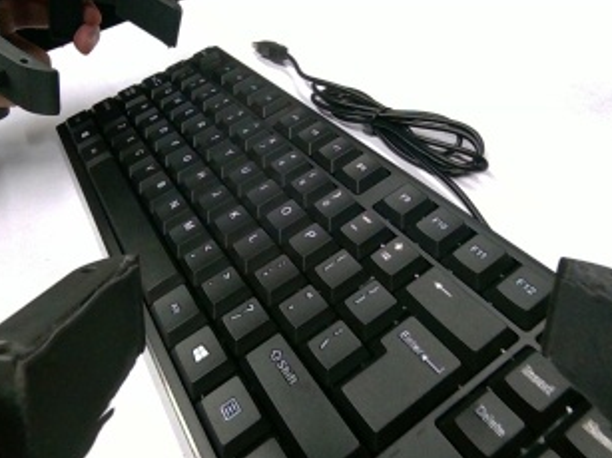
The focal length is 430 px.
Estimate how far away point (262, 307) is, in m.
0.156
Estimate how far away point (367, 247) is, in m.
0.165
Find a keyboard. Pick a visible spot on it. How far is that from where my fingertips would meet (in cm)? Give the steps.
Where the fingertips would meet: pixel (332, 270), depth ~ 11.2 cm
Keyboard: pixel (343, 305), depth ~ 14.9 cm
Ahead = object depth - fingertip depth = 14.9 - 11.2 = 3.7 cm
Right of the fingertips ~ 0.7 cm
Down from the fingertips ~ 1.5 cm
Total distance = sqrt(ahead**2 + right**2 + down**2) = sqrt(3.7**2 + 0.7**2 + 1.5**2) = 4.1 cm
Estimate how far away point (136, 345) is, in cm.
8.2
